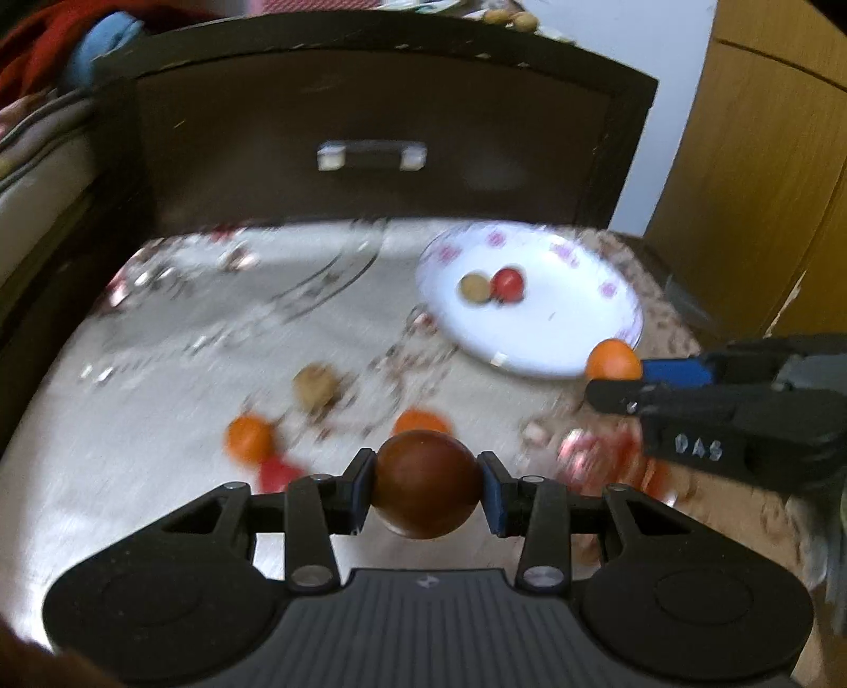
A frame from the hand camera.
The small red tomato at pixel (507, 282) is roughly 1 inch across.
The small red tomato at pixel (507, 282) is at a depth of 12 inches.
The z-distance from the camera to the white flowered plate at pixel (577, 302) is 13 inches.
